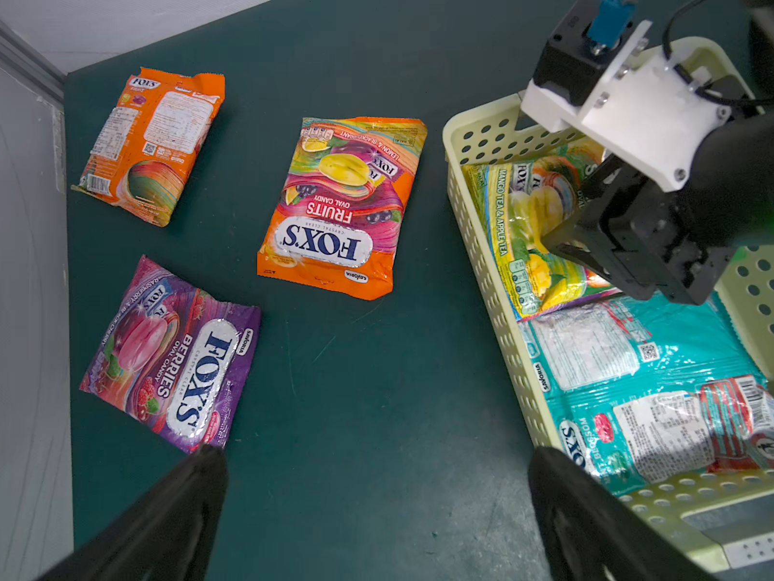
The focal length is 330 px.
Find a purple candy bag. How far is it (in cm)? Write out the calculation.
Location: (171, 361)
Opposite edges: (109, 325), (241, 389)
Size in the image = sqrt((241 - 109)**2 + (389 - 325)**2) = 147 px
Physical size ~ 13.6 cm
Distance = focal length * physical size / size in the image = 330 * 13.6 / 147 = 30.5 cm
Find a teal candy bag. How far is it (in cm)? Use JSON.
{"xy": [661, 404], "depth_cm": 25.5}
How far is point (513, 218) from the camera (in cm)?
27.2
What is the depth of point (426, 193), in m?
0.329
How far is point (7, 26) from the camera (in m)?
0.373
